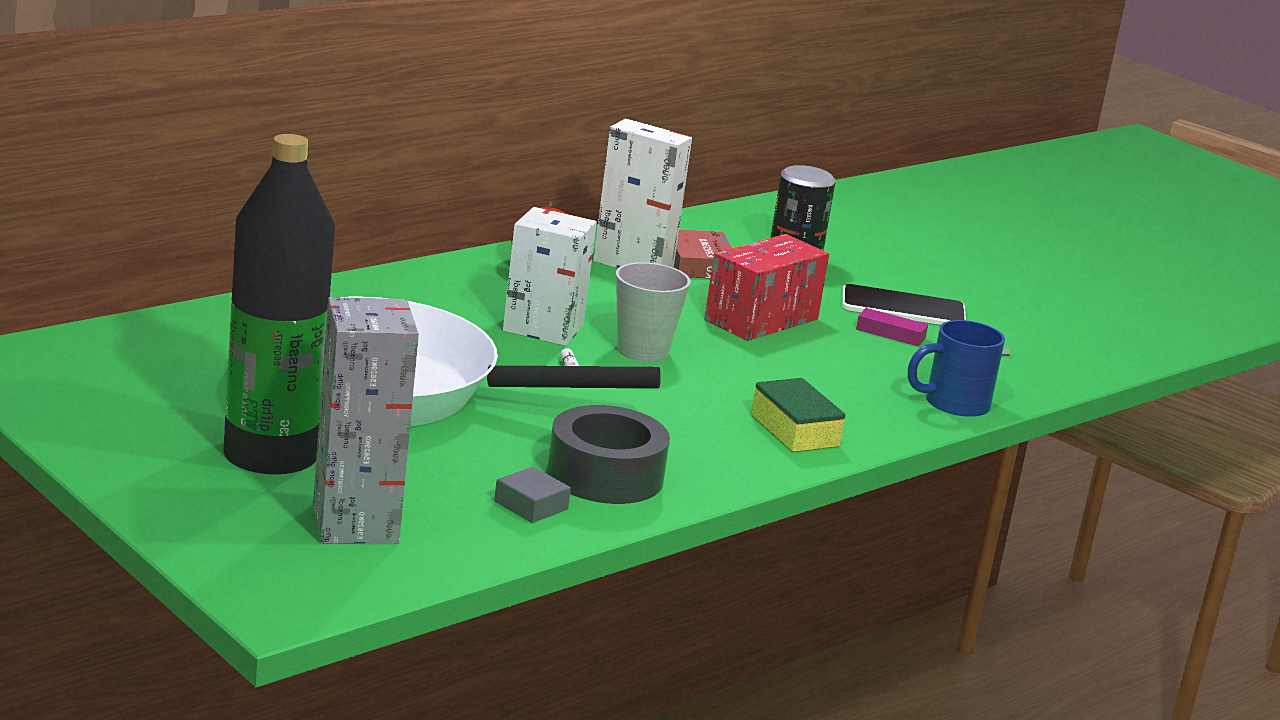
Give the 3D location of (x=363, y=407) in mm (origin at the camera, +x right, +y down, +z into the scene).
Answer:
(-236, 41, 1875)

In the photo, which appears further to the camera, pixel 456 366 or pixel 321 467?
pixel 456 366

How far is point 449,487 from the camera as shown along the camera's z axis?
204.9 centimetres

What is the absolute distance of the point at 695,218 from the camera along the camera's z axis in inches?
109.77

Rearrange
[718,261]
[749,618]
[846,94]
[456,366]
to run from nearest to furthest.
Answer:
[456,366] < [718,261] < [846,94] < [749,618]

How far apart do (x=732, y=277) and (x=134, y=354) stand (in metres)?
0.658

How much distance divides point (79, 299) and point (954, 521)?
5.779 feet

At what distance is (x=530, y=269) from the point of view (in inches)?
92.67

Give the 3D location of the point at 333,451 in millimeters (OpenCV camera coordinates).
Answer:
(-263, 79, 1887)

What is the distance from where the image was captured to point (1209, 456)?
333.4 centimetres

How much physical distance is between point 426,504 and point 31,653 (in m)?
0.733

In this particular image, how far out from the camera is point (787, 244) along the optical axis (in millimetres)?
2508

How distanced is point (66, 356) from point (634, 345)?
0.589 meters

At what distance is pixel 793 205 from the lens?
2.609 meters

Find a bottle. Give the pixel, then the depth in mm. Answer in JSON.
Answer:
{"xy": [278, 317], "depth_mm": 1963}

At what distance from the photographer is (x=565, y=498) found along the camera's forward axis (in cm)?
202.8

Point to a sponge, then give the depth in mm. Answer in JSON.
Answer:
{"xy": [798, 414], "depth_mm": 2202}

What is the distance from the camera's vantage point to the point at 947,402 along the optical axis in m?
2.339

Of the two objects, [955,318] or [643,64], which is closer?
[955,318]
